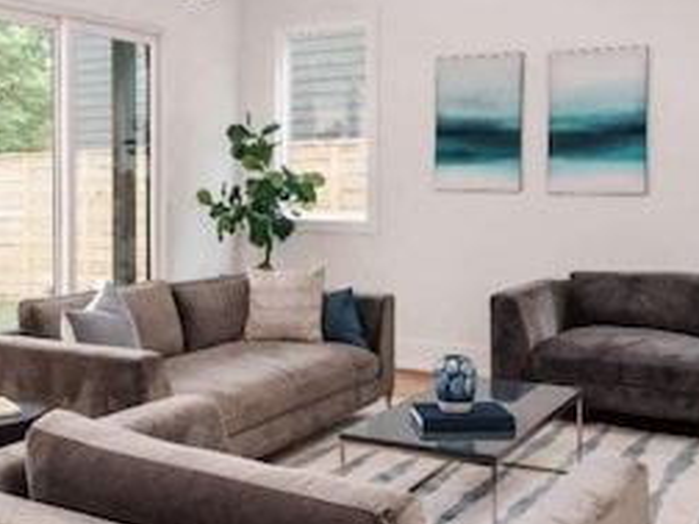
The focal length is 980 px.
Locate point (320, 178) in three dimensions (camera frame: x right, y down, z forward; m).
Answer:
(-0.19, -0.55, 6.41)

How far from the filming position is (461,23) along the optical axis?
6143mm

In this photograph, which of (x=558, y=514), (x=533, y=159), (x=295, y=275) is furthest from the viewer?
(x=533, y=159)

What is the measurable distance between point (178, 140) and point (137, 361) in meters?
3.09

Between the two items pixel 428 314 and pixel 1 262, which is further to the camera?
pixel 428 314

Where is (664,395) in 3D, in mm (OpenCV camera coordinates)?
(1473, 622, 4624)

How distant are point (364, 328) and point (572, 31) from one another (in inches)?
87.7

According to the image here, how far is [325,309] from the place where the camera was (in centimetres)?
501

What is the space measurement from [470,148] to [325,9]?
1.44 metres

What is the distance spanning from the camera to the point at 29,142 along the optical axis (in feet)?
17.8

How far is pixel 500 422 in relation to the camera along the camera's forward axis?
3460 mm

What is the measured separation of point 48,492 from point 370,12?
5091 mm

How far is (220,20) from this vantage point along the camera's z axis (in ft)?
22.3

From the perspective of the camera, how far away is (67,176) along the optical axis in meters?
5.65

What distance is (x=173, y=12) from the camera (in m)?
6.33

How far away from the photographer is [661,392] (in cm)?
463

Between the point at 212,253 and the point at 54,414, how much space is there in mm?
4919

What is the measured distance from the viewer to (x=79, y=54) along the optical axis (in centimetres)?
572

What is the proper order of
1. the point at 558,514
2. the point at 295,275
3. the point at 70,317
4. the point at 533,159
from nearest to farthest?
the point at 558,514, the point at 70,317, the point at 295,275, the point at 533,159

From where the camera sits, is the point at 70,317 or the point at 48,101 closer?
the point at 70,317

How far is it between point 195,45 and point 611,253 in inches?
120

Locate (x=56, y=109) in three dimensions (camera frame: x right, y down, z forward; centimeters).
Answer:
(-168, -88, 559)
